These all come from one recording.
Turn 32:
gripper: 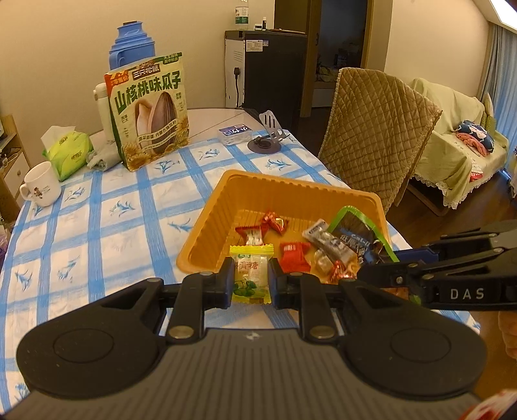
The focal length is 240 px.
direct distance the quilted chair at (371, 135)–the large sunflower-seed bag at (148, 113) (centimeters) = 73.9
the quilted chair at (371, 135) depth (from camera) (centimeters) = 78.4
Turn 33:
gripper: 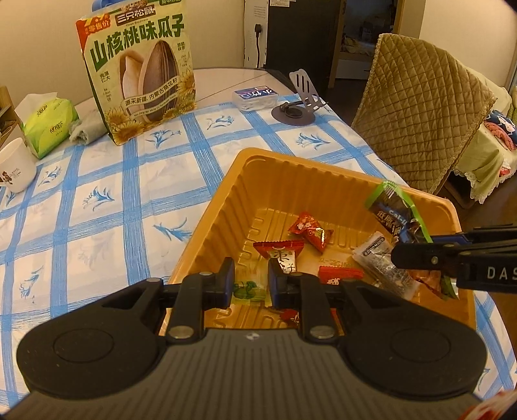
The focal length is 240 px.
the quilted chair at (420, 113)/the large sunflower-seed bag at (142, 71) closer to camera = large sunflower-seed bag
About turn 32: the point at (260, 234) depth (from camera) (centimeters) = 35.1
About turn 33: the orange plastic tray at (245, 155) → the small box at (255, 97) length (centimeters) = 23.8
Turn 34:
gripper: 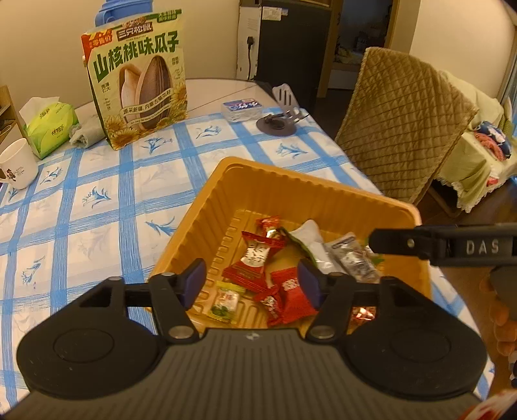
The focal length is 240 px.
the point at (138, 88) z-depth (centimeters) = 37.4
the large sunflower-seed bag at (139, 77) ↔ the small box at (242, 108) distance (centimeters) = 22.7
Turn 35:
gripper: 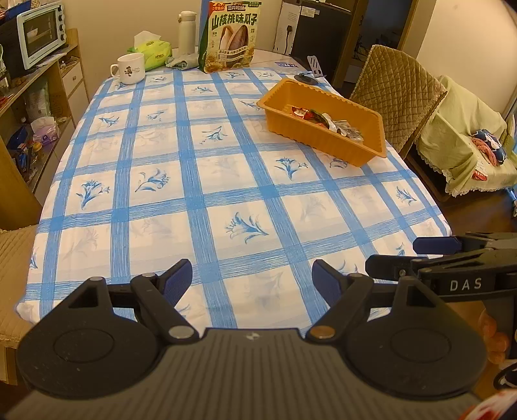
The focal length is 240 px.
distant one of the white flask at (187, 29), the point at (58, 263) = white flask at (187, 29)
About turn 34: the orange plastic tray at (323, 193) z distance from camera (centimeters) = 29.3
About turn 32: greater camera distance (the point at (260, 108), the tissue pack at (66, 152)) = point at (260, 108)
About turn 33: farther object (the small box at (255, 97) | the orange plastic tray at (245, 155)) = small box
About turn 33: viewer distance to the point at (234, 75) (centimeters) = 60.4
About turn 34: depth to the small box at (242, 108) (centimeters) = 48.9
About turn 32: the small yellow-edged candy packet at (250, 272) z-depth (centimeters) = 14.2
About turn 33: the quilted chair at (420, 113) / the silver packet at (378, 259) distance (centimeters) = 61.0
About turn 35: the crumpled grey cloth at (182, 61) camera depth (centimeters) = 65.4
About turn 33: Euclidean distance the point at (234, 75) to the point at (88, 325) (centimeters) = 68.0
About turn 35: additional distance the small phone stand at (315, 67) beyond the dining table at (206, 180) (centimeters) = 31.1
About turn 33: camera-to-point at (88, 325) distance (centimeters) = 5.3
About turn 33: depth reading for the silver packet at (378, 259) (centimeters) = 22.3
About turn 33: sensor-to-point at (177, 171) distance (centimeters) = 33.6
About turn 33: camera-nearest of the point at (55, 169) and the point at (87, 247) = point at (87, 247)
